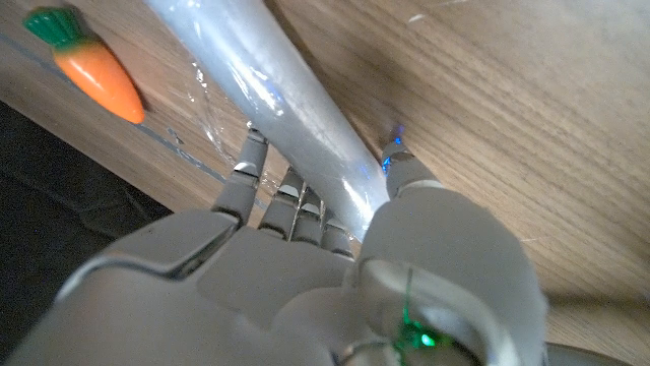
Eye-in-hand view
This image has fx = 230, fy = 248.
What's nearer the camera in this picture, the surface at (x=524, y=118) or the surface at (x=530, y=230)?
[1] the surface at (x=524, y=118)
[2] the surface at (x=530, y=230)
[1] the surface at (x=524, y=118)
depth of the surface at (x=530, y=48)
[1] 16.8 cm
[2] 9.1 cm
[2] 9.1 cm
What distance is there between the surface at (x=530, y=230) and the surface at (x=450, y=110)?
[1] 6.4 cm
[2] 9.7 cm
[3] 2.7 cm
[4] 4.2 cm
[2] 9.7 cm
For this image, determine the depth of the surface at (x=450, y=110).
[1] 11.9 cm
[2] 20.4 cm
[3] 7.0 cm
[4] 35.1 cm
[1] 11.9 cm
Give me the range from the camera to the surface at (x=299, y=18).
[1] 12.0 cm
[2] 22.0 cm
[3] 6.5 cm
[1] 12.0 cm
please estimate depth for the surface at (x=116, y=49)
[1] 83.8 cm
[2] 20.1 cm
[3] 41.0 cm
[2] 20.1 cm
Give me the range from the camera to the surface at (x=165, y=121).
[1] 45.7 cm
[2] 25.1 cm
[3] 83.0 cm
[2] 25.1 cm
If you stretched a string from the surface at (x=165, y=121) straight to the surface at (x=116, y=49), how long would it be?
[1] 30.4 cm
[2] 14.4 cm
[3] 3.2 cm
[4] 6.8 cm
[4] 6.8 cm
